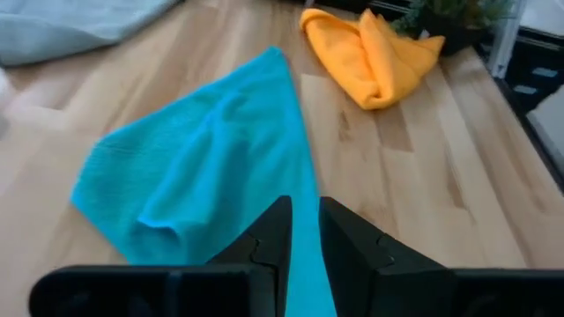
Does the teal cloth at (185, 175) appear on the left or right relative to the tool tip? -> Left
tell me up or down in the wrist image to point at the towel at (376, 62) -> Up
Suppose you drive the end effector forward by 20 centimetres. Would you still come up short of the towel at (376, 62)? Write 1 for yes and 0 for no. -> 1
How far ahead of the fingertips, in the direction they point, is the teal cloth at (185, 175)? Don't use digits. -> Thirteen centimetres
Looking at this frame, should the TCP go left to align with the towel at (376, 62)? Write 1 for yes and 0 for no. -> 0
